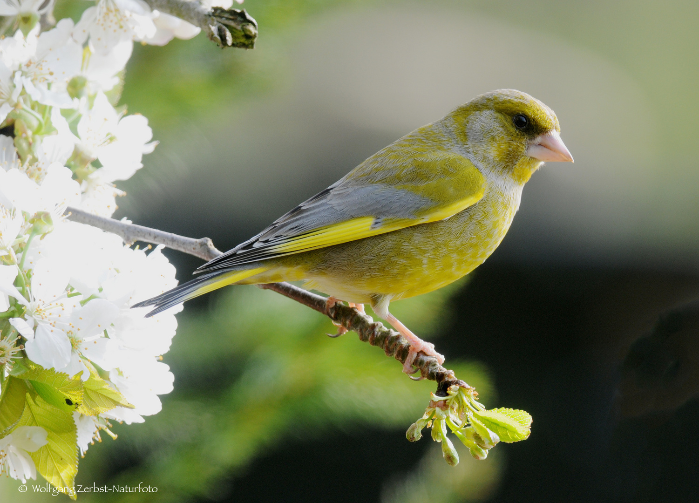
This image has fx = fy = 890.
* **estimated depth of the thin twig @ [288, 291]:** 28.1 centimeters.
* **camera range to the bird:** 28.7 centimeters.
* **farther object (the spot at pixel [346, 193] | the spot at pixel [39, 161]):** The spot at pixel [346, 193].
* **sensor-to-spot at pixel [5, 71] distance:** 23.1 centimeters.
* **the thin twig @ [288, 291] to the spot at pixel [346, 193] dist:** 4.1 centimeters.
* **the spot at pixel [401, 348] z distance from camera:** 26.0 centimeters.
